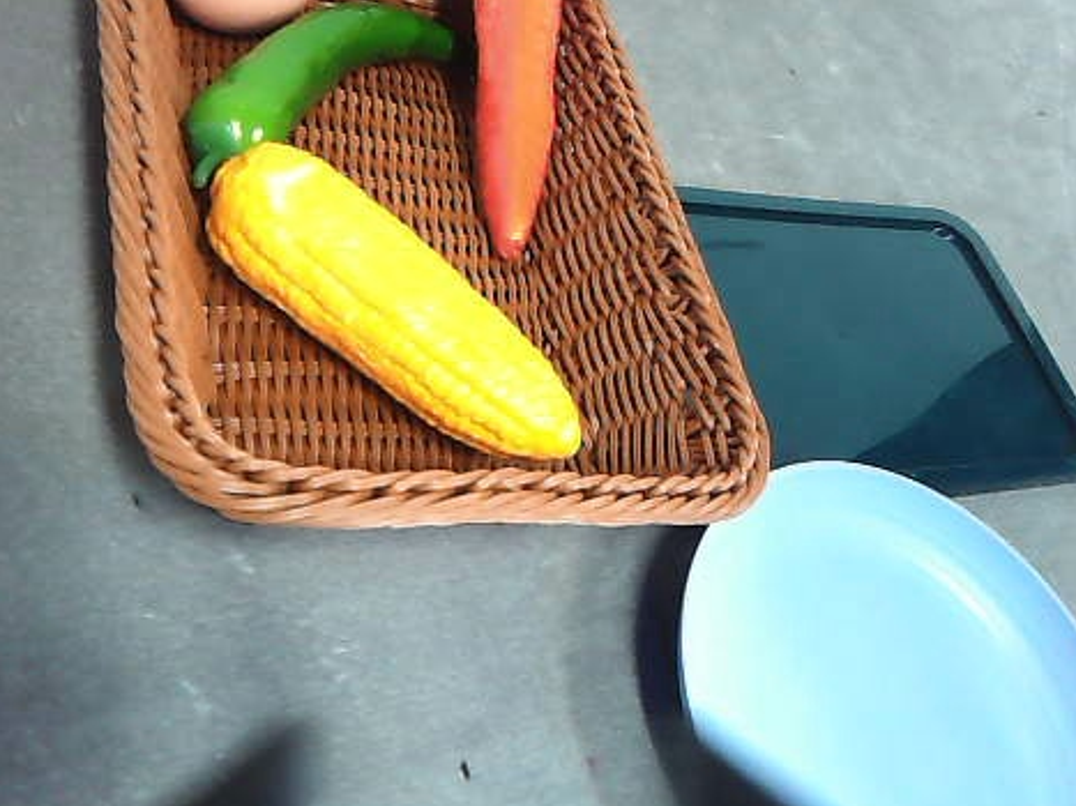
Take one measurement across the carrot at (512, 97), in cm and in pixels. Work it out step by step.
Real span ≈ 3.1 cm
Opposite edges: (475, 97), (556, 97)
Apparent span = 556 - 475 = 81 px
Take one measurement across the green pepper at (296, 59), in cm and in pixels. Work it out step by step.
Real span ≈ 3.0 cm
Opposite edges: (280, 28), (320, 103)
Apparent span = sqrt((320 - 280)^2 + (103 - 28)^2) = 85 px
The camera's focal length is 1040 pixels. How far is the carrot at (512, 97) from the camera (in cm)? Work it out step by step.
Distance from the camera = focal length * real span / apparent span = 1040 * 3.1 / 81 = 39.8 cm
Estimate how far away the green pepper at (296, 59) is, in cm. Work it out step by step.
Distance from the camera = focal length * real span / apparent span = 1040 * 3.0 / 85 = 36.7 cm
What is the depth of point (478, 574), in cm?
34.7
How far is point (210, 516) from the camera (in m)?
0.319
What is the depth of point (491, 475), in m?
0.285
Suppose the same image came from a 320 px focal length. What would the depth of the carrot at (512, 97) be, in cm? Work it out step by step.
Distance from the camera = focal length * real span / apparent span = 320 * 3.1 / 81 = 12.2 cm
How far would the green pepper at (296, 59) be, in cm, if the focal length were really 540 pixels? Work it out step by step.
Distance from the camera = focal length * real span / apparent span = 540 * 3.0 / 85 = 19.1 cm
